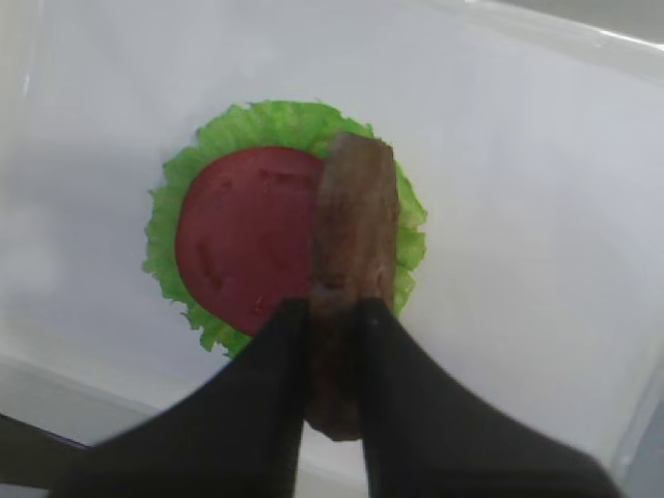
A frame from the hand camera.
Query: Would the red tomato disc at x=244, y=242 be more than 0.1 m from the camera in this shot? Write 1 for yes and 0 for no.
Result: 1
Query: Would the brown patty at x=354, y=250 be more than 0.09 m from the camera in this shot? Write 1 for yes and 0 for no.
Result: 1
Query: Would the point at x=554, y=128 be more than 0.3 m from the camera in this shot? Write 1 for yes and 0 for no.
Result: 0
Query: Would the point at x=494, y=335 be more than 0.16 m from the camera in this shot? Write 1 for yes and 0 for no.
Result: 1
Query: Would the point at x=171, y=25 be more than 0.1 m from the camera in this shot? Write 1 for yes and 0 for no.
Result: 1
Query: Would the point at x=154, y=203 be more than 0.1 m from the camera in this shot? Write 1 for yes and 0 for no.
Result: 1
